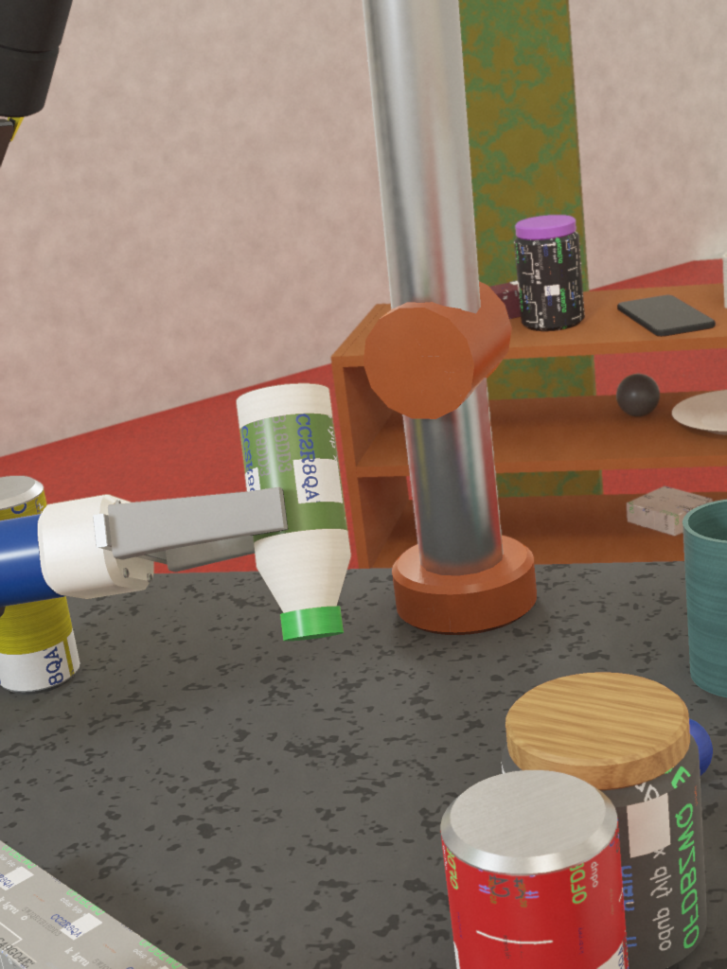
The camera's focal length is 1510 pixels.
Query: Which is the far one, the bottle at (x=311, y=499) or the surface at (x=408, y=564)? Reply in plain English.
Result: It's the surface at (x=408, y=564).
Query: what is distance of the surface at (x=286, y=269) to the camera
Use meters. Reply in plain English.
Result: Around 4.36 meters.
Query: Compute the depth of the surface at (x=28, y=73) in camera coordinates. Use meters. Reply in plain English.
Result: Approximately 0.97 meters.
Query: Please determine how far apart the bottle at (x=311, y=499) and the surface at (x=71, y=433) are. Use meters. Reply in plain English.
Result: approx 3.49 meters
